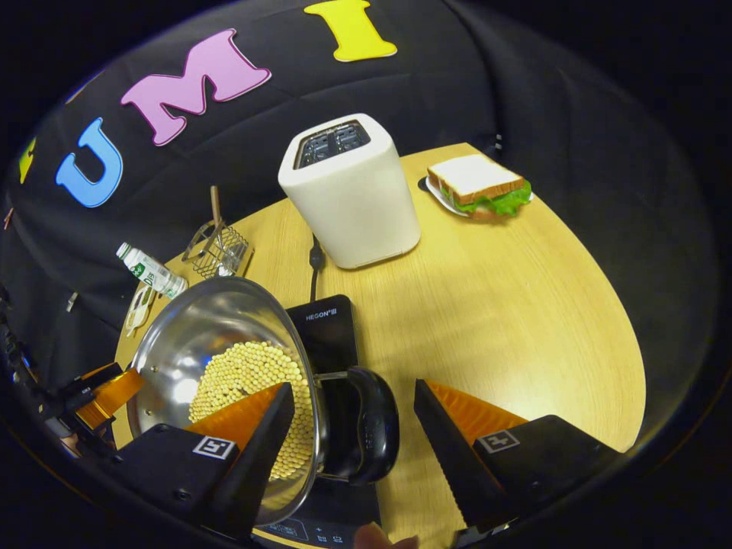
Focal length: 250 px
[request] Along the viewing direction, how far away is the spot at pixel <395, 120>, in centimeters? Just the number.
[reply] 53.2
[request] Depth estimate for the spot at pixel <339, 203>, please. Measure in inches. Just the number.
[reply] 9.5
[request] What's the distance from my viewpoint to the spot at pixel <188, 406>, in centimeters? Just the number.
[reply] 21.5
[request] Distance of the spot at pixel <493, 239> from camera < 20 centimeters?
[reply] No.
